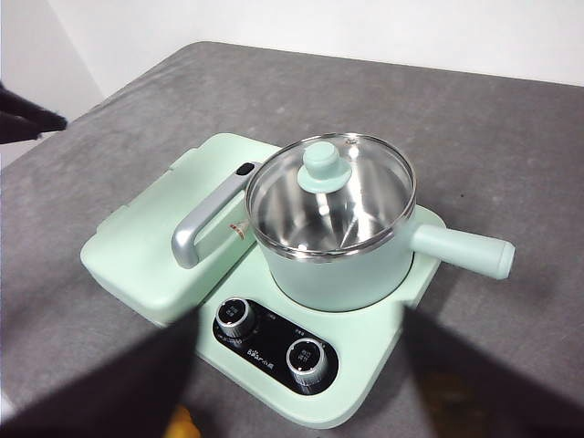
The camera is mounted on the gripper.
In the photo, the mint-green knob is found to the right of the gripper.
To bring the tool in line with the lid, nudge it right.
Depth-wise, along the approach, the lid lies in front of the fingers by 23.5 cm.
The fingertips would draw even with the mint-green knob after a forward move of 23.8 cm.
